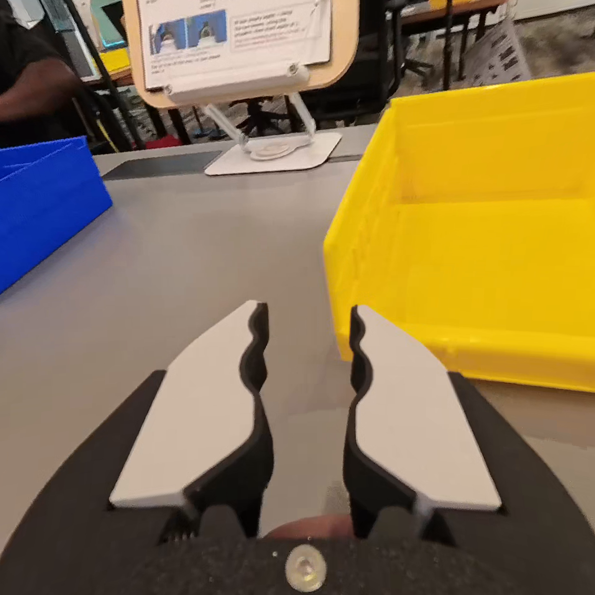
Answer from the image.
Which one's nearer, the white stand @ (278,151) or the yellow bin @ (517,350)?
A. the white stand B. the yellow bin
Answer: B.
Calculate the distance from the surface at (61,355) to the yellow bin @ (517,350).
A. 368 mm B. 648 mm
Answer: A.
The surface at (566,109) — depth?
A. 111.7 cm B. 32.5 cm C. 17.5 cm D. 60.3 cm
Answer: B.
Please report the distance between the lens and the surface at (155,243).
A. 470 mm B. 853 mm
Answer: A.
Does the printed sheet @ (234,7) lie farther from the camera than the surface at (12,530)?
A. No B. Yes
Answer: B.
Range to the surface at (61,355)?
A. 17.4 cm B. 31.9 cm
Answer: B.
